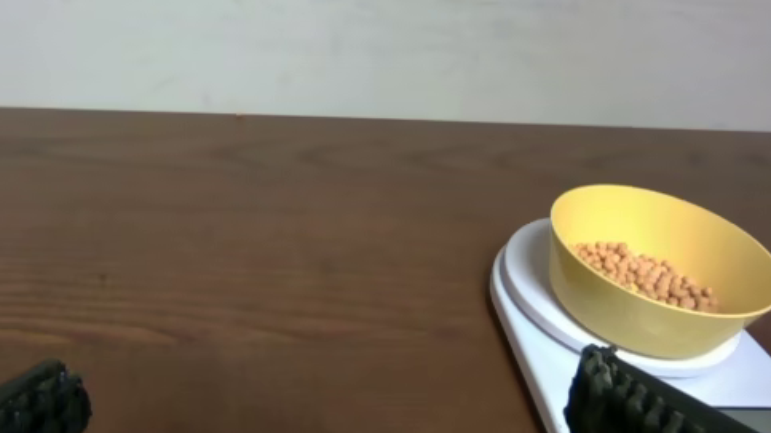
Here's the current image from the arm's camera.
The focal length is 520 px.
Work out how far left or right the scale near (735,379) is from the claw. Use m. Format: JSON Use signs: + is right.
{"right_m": 0.228}
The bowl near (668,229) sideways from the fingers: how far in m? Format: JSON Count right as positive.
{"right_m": 0.220}
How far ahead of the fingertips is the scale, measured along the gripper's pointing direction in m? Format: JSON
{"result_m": 0.146}
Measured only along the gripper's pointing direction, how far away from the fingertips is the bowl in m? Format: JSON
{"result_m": 0.224}
